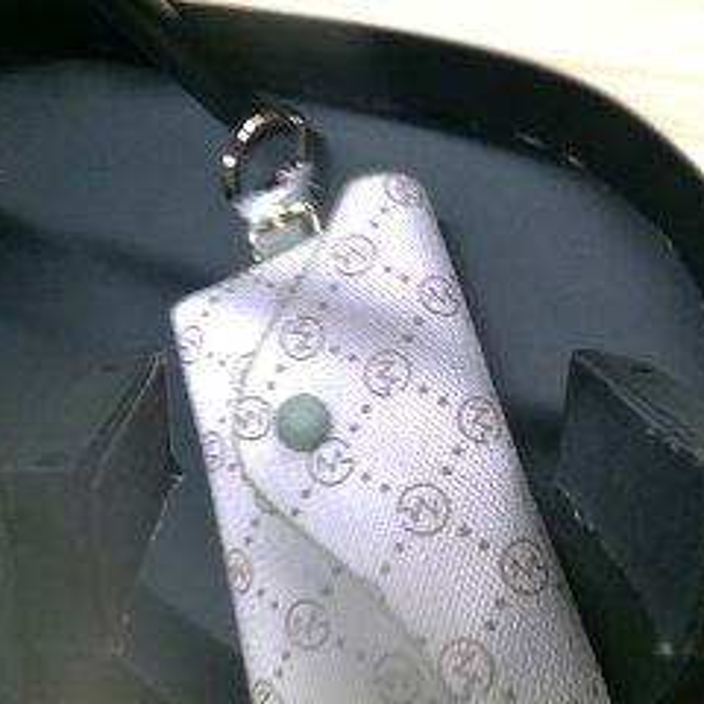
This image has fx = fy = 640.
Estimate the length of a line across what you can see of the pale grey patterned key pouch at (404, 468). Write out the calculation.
Physical span ≈ 5.9 cm
Edge pixels: (220, 535), (509, 430)
Apparent span = √((509 - 220)² + (535 - 430)²) = 307 px
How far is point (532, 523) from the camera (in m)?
0.094
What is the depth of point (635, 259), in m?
0.122
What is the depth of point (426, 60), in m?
0.126
